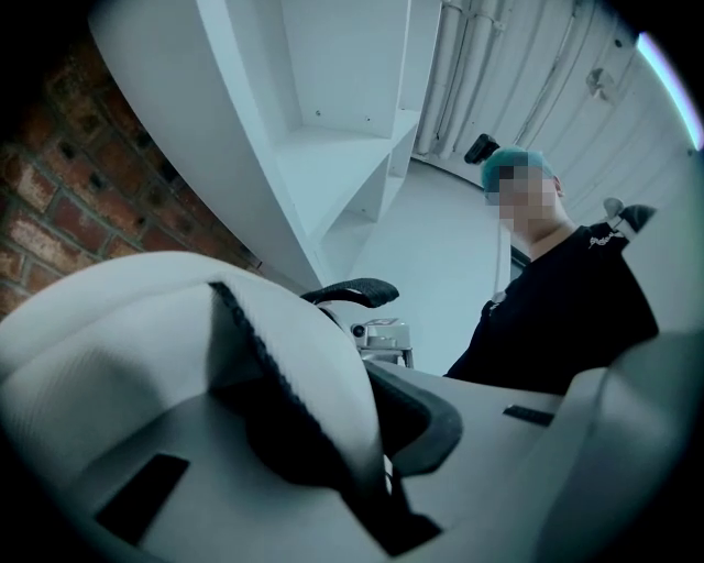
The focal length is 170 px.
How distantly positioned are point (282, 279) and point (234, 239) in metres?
0.187

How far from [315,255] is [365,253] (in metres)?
0.692

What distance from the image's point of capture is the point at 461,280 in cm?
84.4

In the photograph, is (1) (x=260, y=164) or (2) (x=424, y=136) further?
(2) (x=424, y=136)

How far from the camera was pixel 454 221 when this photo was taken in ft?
3.300

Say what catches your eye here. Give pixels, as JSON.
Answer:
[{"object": "black carry handle", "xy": [352, 291]}]

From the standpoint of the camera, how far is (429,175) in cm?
120.0

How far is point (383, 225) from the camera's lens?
98.1 centimetres

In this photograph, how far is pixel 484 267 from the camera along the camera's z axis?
2.874ft

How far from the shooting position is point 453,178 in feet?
3.939

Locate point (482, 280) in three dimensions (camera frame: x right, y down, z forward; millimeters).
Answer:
(775, 4, 844)

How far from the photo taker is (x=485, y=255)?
2.983ft

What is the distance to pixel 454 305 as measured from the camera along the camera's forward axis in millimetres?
793

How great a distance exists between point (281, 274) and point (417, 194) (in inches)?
43.74

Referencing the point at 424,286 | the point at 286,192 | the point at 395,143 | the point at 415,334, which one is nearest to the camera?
the point at 286,192

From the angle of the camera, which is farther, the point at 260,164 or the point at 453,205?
the point at 453,205

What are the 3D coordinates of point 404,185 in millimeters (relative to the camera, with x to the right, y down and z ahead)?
(397, -727, 1138)

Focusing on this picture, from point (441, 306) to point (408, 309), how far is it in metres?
0.184
